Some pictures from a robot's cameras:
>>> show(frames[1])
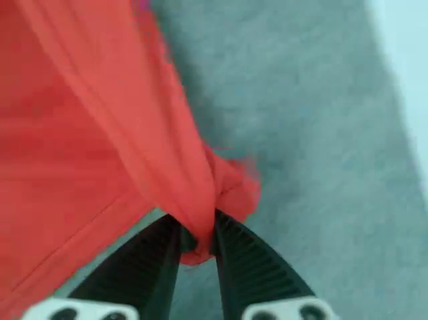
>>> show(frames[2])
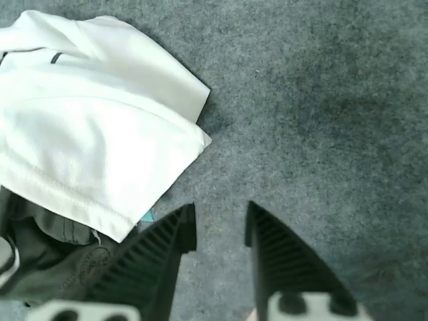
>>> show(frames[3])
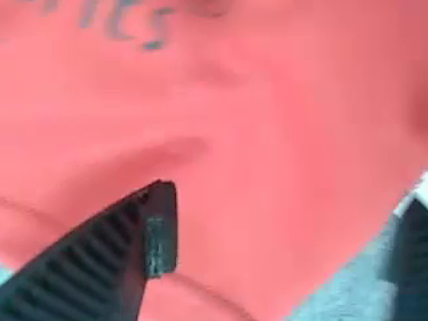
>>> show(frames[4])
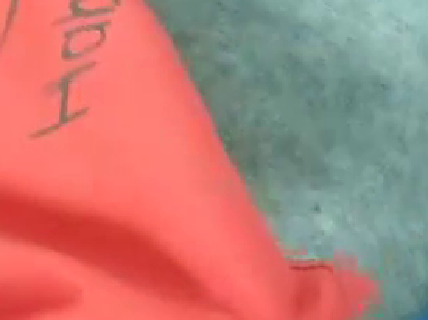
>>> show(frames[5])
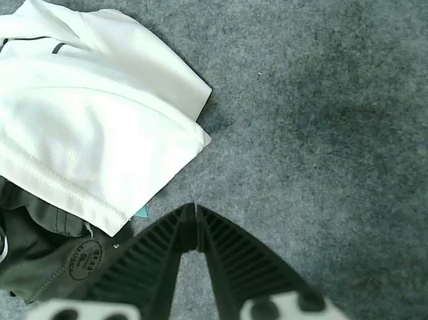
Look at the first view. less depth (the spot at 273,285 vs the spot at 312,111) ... the spot at 273,285
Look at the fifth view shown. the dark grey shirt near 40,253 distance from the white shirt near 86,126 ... 0.10 m
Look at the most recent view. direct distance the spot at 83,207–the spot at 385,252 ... 0.23 m
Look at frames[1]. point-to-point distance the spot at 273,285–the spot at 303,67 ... 0.20 m
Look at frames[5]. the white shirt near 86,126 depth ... 0.19 m
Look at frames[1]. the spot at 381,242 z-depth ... 0.33 m
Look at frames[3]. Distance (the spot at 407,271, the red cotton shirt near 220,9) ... 0.09 m
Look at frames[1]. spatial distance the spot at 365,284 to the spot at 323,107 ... 0.21 m
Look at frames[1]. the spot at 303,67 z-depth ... 0.24 m
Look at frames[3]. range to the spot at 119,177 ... 0.19 m
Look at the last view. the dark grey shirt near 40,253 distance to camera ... 0.22 m
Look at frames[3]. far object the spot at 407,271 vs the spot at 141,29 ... the spot at 141,29
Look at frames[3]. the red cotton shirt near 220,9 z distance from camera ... 0.16 m
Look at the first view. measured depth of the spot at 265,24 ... 0.22 m
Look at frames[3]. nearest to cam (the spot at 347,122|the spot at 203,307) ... the spot at 347,122
